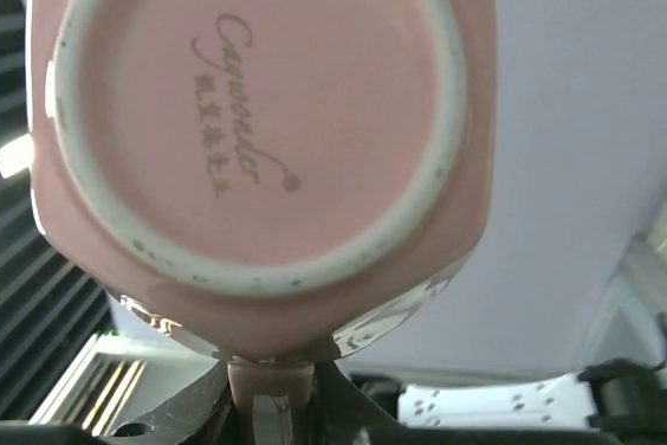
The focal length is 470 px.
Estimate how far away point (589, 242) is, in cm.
68.5
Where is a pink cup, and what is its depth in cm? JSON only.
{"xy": [266, 171], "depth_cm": 6.5}
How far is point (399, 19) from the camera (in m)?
0.065
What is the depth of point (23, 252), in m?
2.463
